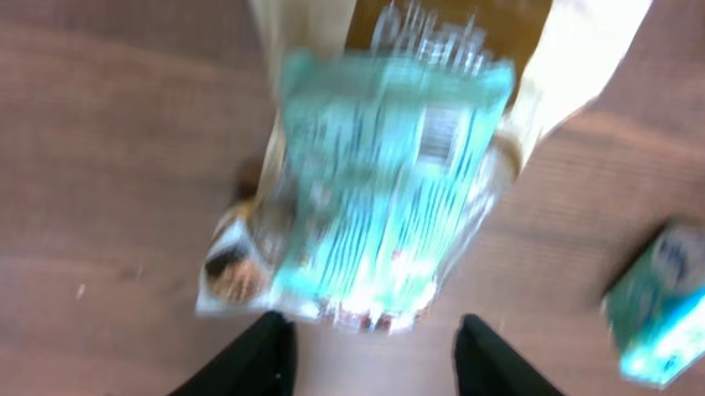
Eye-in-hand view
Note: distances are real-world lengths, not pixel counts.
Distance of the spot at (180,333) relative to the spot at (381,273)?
0.213m
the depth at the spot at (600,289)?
0.245m
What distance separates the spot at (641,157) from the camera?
0.191m
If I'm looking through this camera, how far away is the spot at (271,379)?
0.085m
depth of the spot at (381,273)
0.192m
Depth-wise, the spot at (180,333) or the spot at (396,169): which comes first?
the spot at (396,169)
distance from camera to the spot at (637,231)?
0.217m
